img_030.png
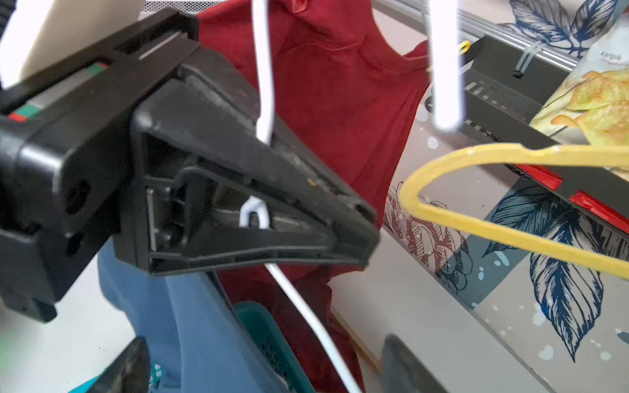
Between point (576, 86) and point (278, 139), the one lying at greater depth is point (576, 86).
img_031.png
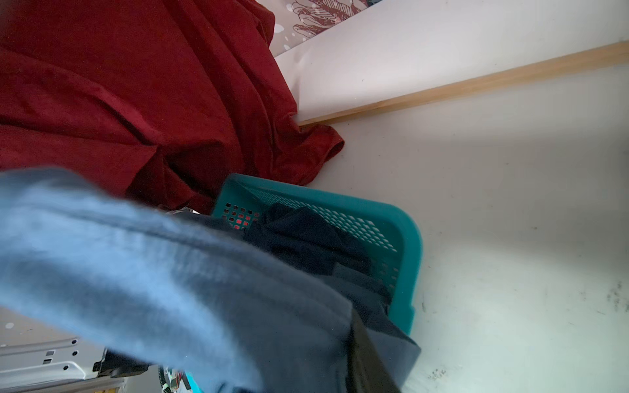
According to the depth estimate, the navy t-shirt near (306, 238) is 280 millimeters from the camera.
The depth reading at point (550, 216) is 191 millimeters.
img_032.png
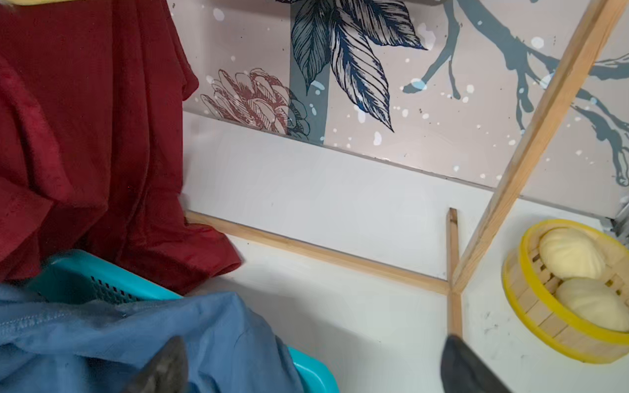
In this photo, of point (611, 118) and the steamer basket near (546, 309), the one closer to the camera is the steamer basket near (546, 309).
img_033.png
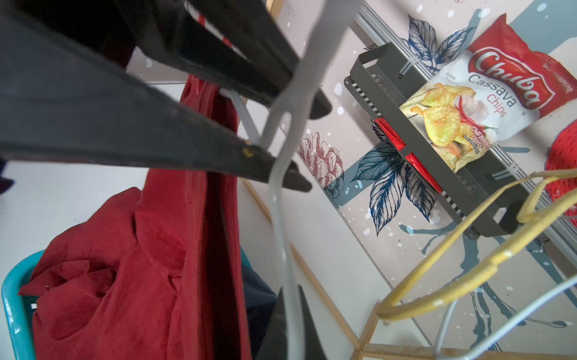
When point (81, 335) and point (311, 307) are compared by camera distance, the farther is point (311, 307).
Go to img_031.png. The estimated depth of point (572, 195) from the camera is 187 millimeters.
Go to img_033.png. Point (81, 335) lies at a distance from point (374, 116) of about 514 millimeters.
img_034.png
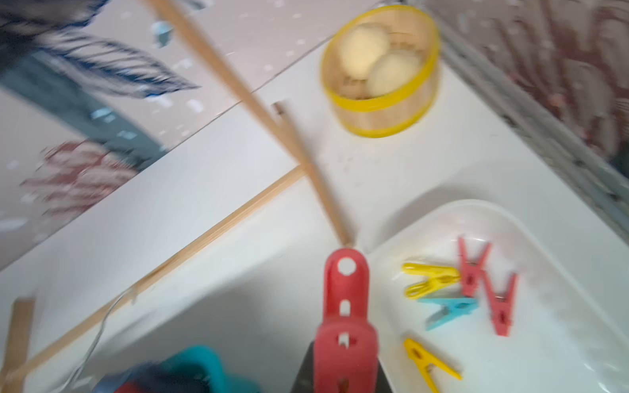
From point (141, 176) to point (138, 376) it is 427 millimeters.
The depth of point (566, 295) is 192 millimeters.
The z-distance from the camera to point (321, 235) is 353 millimeters.
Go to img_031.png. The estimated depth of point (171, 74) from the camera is 323 millimeters.
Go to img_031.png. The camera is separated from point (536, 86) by 226 millimeters.
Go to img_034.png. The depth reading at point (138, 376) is 247 millimeters.
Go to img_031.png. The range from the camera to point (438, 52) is 312 millimeters.
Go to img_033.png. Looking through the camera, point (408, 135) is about 381 millimeters away.
